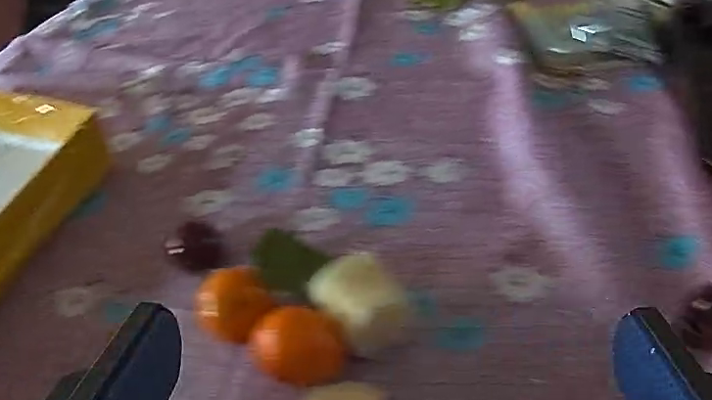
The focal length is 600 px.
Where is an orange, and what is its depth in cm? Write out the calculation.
Pixel: (300, 343)
Opposite edges: (257, 320), (343, 374)
Size in the image = √((343 - 257)² + (374 - 320)²) = 102 px
Real size ≈ 4.1 cm
Depth = focal length · real size / size in the image = 600 · 4.1 / 102 = 24.1 cm
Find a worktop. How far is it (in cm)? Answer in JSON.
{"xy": [503, 97], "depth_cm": 38.4}
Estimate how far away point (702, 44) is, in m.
0.381
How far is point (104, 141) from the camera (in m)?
0.366
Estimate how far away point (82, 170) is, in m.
0.346
